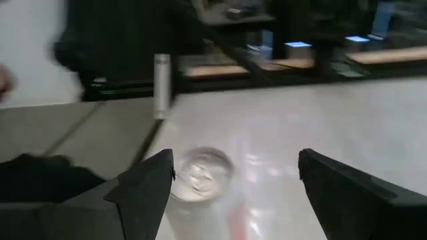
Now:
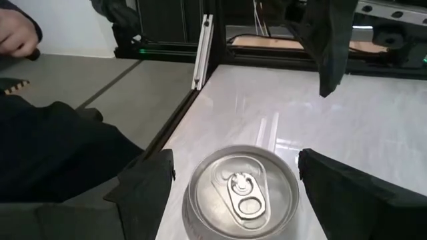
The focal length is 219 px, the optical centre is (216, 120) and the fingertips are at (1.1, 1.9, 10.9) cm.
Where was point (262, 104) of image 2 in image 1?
[221, 122]
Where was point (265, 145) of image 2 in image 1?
[234, 161]
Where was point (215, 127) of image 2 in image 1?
[186, 149]
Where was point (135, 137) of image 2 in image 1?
[108, 172]
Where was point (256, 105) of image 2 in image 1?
[217, 124]
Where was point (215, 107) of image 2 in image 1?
[182, 132]
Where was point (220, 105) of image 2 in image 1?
[186, 129]
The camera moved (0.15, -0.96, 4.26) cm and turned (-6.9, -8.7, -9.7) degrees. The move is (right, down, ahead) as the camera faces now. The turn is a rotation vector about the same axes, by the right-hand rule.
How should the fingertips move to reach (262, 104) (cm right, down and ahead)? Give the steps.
Match in image 1: (221, 122)
Lens distortion: small
Corrected for the turn = (221, 122) rotated by (6.9, 8.7, 9.7) degrees = (256, 99)
Parallax in x = 256 - 262 = -6 px, too small to triangulate
Estimated depth: about 35.6 cm
Right of the camera = (x - centre x) * depth / focal length = (262 - 216) * 35.6 / 219 = 7.5 cm
Down from the camera = (y - centre y) * depth / focal length = (104 - 120) * 35.6 / 219 = -2.6 cm
From the fingertips = (right, down, depth) - fingertips = (7.5, -2.6, 35.6) - (1.1, 1.9, 10.9) = (6.4, -4.5, 24.7) cm
Between the fingers? no
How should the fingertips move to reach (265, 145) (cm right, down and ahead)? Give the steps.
Match in image 1: (234, 161)
Lens distortion: small
Corrected for the turn = (234, 161) rotated by (6.9, 8.7, 9.7) degrees = (262, 140)
Parallax in y = 140 - 145 = -5 px, too small to triangulate
Estimated depth: about 28.7 cm
Right of the camera = (x - centre x) * depth / focal length = (265 - 216) * 28.7 / 219 = 6.4 cm
Down from the camera = (y - centre y) * depth / focal length = (145 - 120) * 28.7 / 219 = 3.3 cm
From the fingertips = (right, down, depth) - fingertips = (6.4, 3.3, 28.7) - (1.1, 1.9, 10.9) = (5.3, 1.4, 17.8) cm
Between the fingers? no
